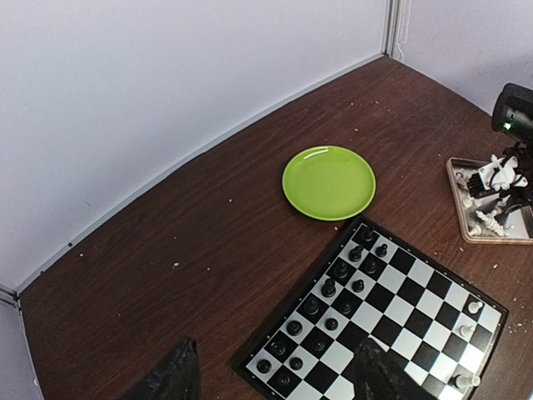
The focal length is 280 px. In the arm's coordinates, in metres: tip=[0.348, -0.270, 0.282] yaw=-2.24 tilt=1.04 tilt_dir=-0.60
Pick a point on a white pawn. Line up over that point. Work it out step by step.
White pawn: pixel (463, 381)
Where the gripper would land: (299, 371)
Gap right in the image ≈ 0.207 m
Gap up in the image ≈ -0.043 m
Image right, in the arm's axes = (cos(yaw), sin(yaw)) = (cos(-2.24), sin(-2.24)) = (-0.620, -0.784)
Image up, in the arm's axes = (-sin(yaw), cos(yaw)) = (0.784, -0.620)
Move = gap right × image right + gap up × image up = 0.207 × (-0.620, -0.784) + (-0.043) × (0.784, -0.620) = (-0.162, -0.136) m
Goal = tip + move = (0.348, -0.270) + (-0.162, -0.136) = (0.186, -0.406) m
Distance to move = √((-0.162)² + (-0.136)²) = 0.212 m
Lined up before moving (within 0.02 m)? 0.212 ≥ 0.02, so no
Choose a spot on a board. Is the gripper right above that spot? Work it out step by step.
Board: pixel (410, 306)
Where the gripper would land: (299, 371)
Gap right in the image ≈ 0.147 m
Gap up in the image ≈ 0.070 m
Image right, in the arm's axes = (cos(yaw), sin(yaw)) = (cos(-2.24), sin(-2.24)) = (-0.620, -0.784)
Image up, in the arm's axes = (-sin(yaw), cos(yaw)) = (0.784, -0.620)
Move = gap right × image right + gap up × image up = 0.147 × (-0.620, -0.784) + 0.070 × (0.784, -0.620) = (-0.036, -0.159) m
Goal = tip + move = (0.348, -0.270) + (-0.036, -0.159) = (0.312, -0.429) m
Distance to move = √((-0.036)² + (-0.159)²) = 0.163 m
Lined up (within 0.02 m)? 0.163 ≥ 0.02, so no
